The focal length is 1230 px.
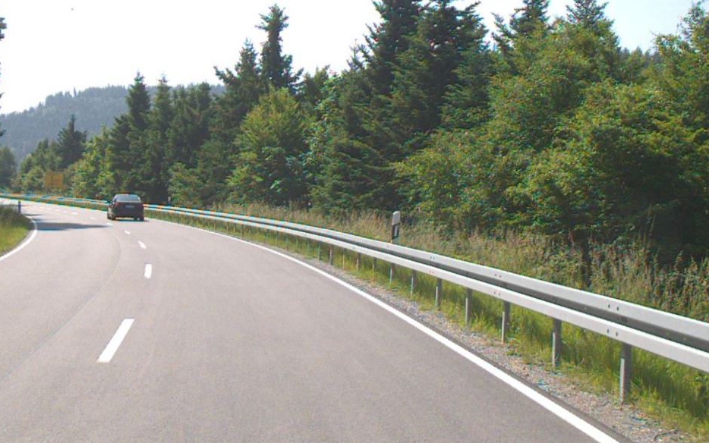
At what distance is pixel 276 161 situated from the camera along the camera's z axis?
229ft

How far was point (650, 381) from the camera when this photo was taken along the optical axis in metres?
10.0

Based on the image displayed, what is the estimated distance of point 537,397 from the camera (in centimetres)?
977

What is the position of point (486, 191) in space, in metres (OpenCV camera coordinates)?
(3.61, -0.78, 34.02)

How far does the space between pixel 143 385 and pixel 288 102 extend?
207 feet

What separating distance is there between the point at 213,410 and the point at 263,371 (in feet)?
6.59

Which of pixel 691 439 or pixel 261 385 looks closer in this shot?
pixel 691 439

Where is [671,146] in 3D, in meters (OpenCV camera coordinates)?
(7.16, -1.62, 28.35)

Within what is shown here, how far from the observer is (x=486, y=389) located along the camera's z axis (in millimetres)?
10166

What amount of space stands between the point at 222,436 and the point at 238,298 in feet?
35.9

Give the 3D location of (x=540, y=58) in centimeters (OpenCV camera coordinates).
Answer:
(598, -502, 4008)

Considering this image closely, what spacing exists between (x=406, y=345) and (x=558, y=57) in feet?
78.3

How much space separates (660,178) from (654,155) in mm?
1728

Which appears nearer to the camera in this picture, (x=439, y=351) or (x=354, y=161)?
(x=439, y=351)

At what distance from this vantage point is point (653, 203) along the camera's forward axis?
2844cm

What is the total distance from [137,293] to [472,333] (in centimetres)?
646

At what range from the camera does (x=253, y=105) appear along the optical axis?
77.1m

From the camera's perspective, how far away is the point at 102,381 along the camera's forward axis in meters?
10.0

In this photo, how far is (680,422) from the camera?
897 centimetres

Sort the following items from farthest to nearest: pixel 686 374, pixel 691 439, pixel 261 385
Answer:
pixel 261 385 > pixel 686 374 > pixel 691 439

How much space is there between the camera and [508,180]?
37.8 metres

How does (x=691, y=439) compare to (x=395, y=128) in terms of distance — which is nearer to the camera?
(x=691, y=439)

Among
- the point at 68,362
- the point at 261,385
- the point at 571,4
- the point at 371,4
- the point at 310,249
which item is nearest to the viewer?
the point at 261,385
